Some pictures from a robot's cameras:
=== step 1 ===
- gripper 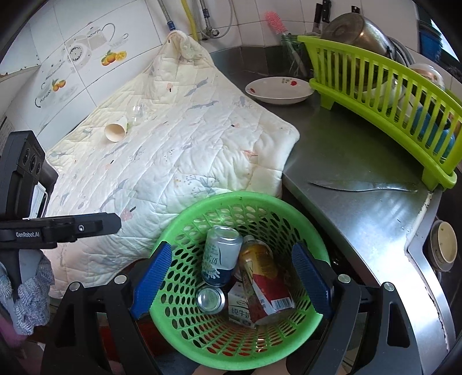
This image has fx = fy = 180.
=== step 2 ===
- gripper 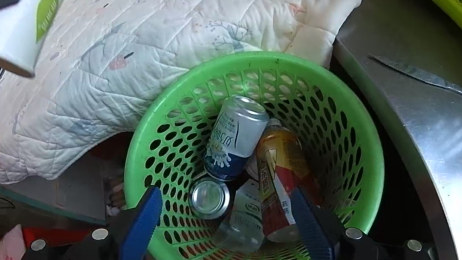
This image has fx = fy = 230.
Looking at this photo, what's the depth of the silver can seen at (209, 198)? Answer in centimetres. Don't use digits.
thirty-two centimetres
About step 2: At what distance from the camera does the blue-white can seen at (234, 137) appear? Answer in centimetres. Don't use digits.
twenty-nine centimetres
